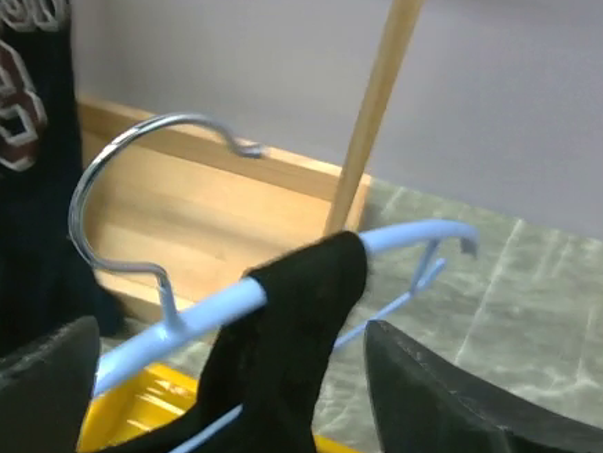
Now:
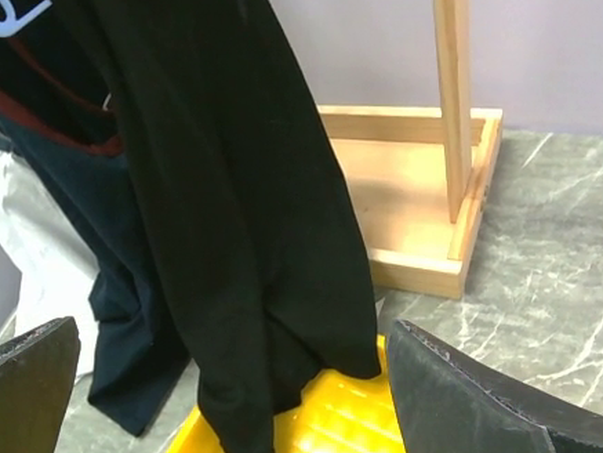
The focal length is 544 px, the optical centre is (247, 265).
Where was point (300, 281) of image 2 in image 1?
hidden
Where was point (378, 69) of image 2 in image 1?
[249, 88]
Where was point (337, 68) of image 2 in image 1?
[202, 76]
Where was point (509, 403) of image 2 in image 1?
on the gripper
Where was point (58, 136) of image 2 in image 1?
out of view
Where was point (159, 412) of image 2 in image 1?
out of view
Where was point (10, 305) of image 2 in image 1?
out of view
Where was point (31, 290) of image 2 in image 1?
out of view
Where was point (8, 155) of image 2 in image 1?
out of view
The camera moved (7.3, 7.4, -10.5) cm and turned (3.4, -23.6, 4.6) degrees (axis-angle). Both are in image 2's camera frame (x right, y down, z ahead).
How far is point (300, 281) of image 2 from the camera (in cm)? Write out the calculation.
Same point in image 1: hidden, so can't triangulate
Estimated depth ≈ 55.3 cm
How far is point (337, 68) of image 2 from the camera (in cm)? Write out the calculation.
Same point in image 1: (202, 76)
Lens distortion: small
Without the rotation = (202, 76) rotated by (-3.4, 23.6, -4.6) degrees = (417, 99)
Shift in x = 417 − 337 = 80 px
Pixels from centre = 417 − 247 = 170 px
Depth = (focal length × move right − pixels from centre × move ahead) / shift = (544 × 7.3 − 170 × (-10.5)) / 80 = (3971.2 − (-1785)) / 80 = 5756.2 / 80 = 72.0 cm
